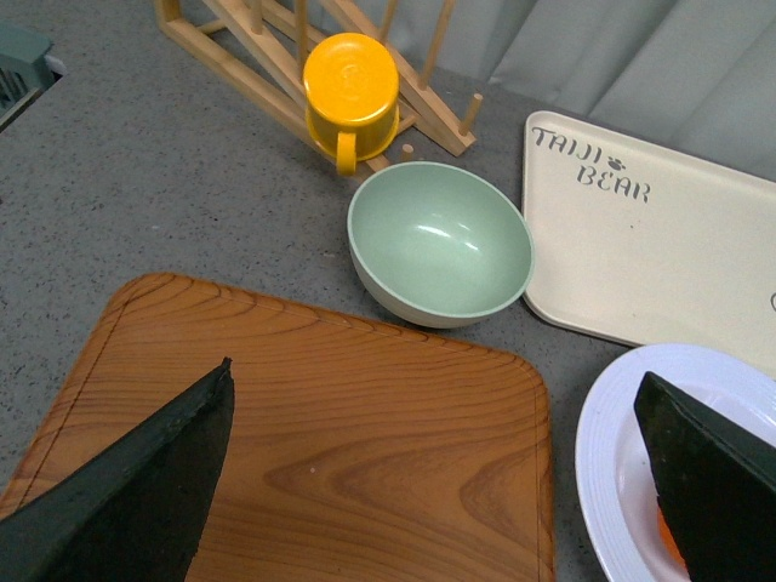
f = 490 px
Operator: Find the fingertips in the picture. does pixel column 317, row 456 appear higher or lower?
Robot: In the picture, pixel column 317, row 456 appears lower than the fingertips.
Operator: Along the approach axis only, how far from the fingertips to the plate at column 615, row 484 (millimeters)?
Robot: It's 123 millimeters.
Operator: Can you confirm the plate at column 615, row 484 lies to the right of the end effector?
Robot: Yes.
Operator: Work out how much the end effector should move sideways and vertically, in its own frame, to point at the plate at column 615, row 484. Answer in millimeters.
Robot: Move 132 millimeters to the right and 184 millimeters down.
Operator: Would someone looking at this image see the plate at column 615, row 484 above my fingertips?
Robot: No.
